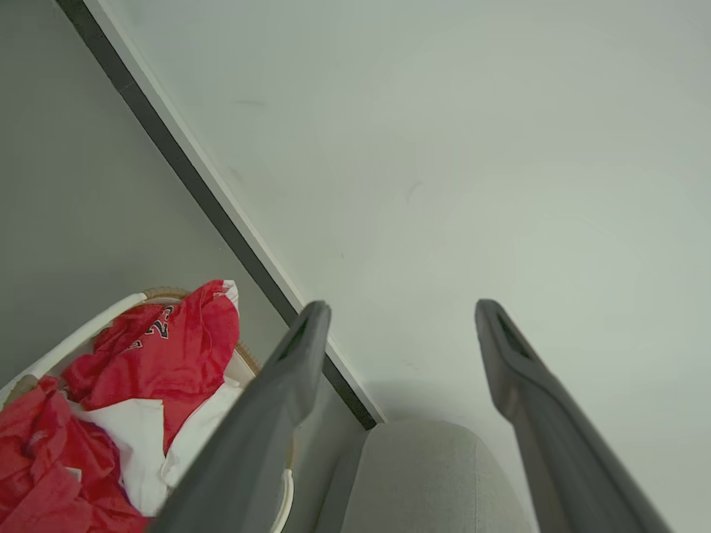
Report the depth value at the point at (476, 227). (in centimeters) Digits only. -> 58
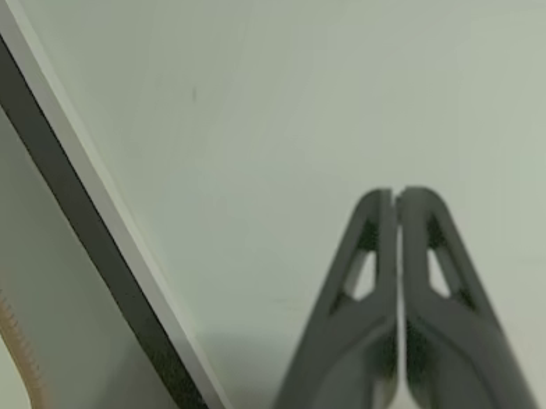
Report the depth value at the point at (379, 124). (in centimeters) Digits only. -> 63
